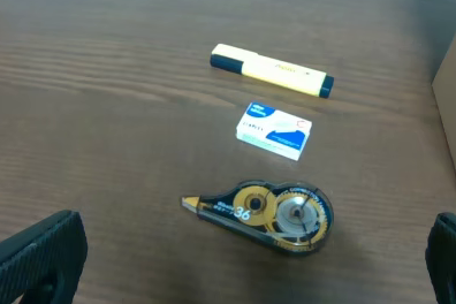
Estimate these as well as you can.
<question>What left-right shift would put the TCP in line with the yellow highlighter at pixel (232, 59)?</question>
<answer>left: 2.0 cm</answer>
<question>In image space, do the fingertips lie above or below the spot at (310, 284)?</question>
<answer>above</answer>
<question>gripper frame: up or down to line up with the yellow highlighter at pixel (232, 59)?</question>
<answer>down</answer>
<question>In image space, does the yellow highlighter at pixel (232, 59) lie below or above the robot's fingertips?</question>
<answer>above</answer>
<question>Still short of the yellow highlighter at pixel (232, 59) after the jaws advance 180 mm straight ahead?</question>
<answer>yes</answer>
